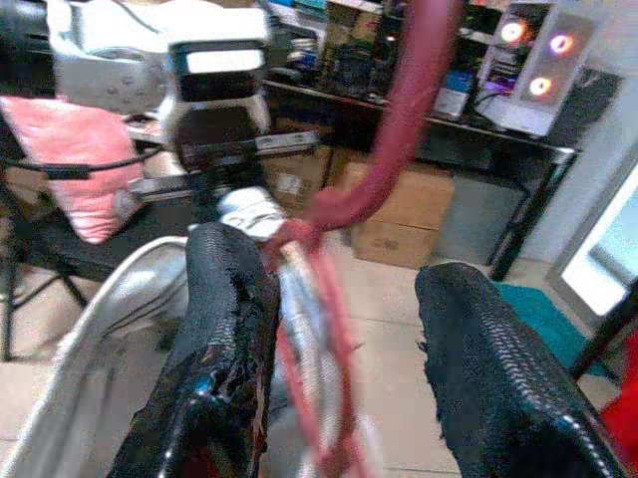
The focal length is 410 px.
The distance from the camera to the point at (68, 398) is 236 mm.
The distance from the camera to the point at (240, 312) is 68 mm.
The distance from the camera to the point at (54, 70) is 252 mm.
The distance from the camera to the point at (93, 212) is 919 mm.
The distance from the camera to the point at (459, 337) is 77 mm.
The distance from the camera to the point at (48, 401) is 223 mm.
